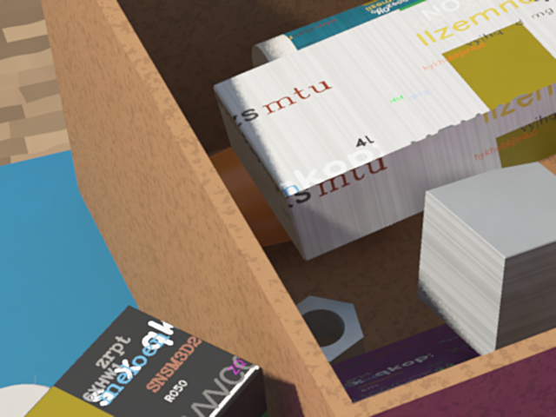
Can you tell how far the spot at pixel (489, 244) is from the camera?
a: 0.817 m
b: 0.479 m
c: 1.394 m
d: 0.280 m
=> a
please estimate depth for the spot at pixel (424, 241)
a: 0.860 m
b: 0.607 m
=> a
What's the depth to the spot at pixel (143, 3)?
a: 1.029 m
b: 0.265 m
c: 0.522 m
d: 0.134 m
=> a
